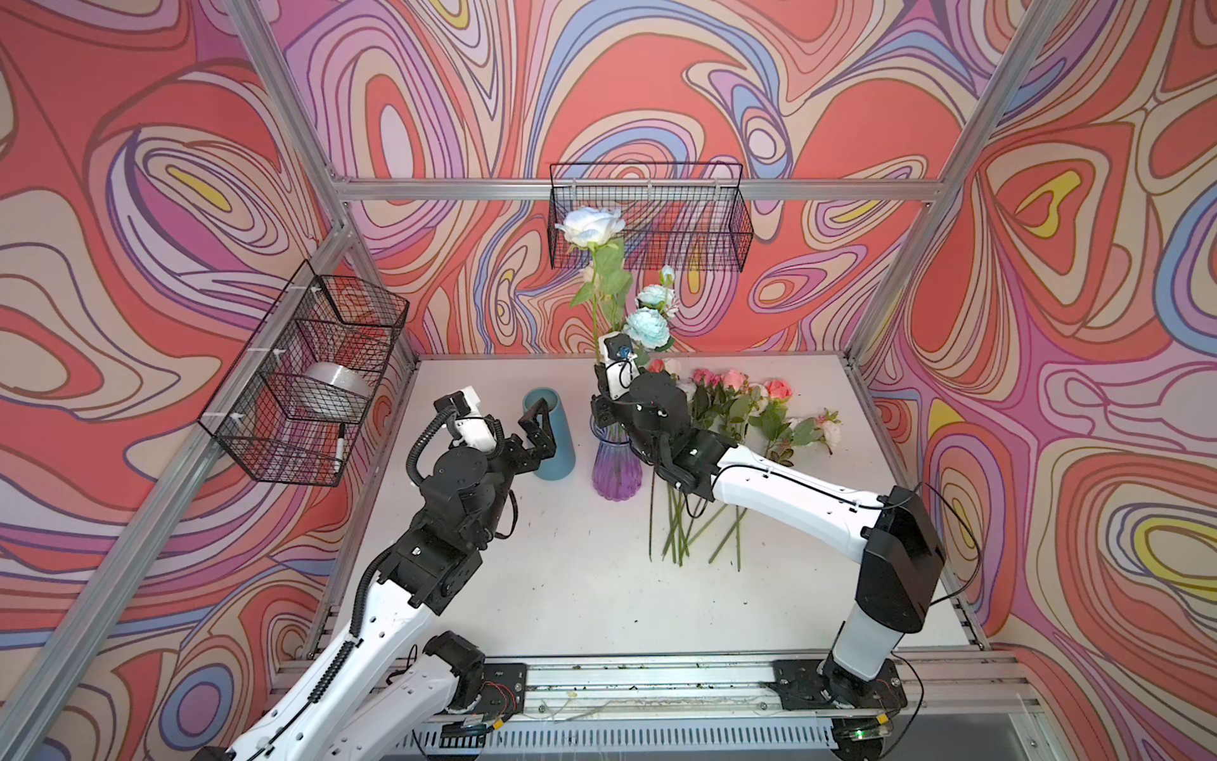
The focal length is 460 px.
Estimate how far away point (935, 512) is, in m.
0.98
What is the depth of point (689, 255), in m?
1.06
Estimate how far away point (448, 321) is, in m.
1.19
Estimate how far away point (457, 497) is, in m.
0.48
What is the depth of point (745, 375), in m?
1.14
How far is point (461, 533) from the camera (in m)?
0.50
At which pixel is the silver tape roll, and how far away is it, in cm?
(352, 380), 74.9 cm
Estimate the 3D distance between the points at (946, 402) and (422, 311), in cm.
119.1
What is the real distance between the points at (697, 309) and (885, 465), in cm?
56.2
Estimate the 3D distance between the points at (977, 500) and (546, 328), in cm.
98.8
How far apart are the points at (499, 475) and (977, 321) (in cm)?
89.4
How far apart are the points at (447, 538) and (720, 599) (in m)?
0.53
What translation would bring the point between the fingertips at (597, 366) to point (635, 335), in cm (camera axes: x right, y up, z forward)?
6.2, 5.0, -1.3
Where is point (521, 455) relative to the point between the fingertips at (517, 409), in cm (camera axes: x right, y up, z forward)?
2.3, -5.9, -8.7
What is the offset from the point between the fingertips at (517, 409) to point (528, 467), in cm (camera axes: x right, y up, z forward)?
2.9, -7.7, -7.1
